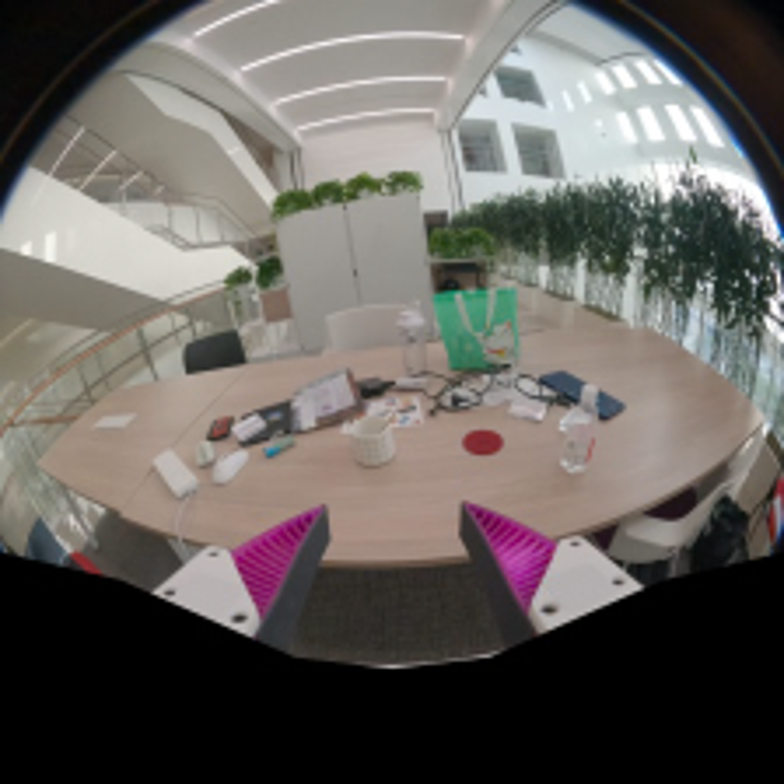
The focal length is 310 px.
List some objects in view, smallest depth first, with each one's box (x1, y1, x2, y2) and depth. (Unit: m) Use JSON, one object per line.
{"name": "clear plastic bottle", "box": [560, 385, 598, 472], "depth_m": 0.467}
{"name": "white cup", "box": [354, 416, 396, 466], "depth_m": 0.589}
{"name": "white power strip", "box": [154, 448, 200, 497], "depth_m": 0.609}
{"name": "white computer mouse", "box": [214, 448, 248, 483], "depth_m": 0.617}
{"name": "red round coaster", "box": [462, 430, 504, 455], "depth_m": 0.642}
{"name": "teal marker", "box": [262, 438, 294, 458], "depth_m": 0.690}
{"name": "dark blue tablet", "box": [539, 371, 626, 420], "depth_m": 0.778}
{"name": "clear plastic bottle", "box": [399, 301, 427, 378], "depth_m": 0.882}
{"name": "green tote bag", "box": [434, 287, 518, 371], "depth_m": 0.883}
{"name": "white chair", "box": [326, 304, 406, 354], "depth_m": 1.338}
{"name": "black chair", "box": [182, 329, 248, 374], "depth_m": 1.660}
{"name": "white cabinet", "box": [276, 192, 434, 350], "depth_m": 2.894}

